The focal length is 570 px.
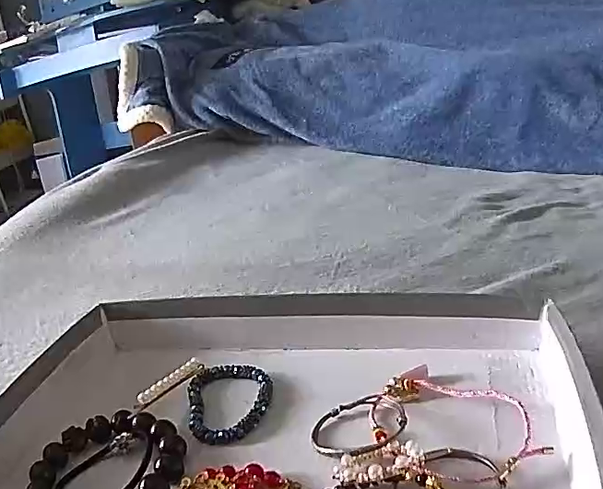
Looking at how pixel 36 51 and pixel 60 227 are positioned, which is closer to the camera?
pixel 60 227

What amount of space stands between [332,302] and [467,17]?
887mm

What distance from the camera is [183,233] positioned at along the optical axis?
1.976 feet

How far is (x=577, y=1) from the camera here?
938 mm

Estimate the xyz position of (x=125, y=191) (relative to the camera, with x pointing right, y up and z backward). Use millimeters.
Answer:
(-241, 82, -764)

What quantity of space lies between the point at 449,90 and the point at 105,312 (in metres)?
0.682

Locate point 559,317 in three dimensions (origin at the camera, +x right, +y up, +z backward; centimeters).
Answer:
(13.9, -3.4, -28.4)

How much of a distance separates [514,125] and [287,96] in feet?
1.263

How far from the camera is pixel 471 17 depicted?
1009 millimetres

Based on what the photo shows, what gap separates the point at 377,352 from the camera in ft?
1.084

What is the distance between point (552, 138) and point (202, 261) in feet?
1.879

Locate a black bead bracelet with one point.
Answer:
(107, 470)

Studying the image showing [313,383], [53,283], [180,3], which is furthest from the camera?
[180,3]

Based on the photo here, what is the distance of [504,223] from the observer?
1.727ft

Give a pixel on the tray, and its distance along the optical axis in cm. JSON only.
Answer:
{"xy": [591, 447], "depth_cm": 19.7}

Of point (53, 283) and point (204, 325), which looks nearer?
point (204, 325)

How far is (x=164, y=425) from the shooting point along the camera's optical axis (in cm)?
27.0

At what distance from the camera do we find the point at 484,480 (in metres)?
0.215

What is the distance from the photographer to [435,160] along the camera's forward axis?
87.6 cm

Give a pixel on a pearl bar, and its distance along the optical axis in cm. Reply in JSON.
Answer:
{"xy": [171, 382], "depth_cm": 31.3}
